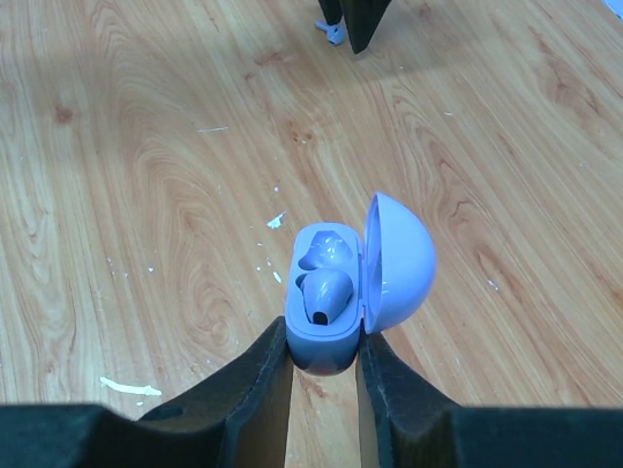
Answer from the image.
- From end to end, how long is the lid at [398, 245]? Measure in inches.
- ~1.3in.
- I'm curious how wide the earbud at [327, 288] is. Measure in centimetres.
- ~1.3cm.
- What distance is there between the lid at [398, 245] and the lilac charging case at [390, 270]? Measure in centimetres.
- ~0.8cm.
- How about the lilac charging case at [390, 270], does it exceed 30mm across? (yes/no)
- Yes.
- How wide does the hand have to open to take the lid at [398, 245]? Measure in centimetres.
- ~1.9cm.
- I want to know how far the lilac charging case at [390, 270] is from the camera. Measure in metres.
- ~0.115m.
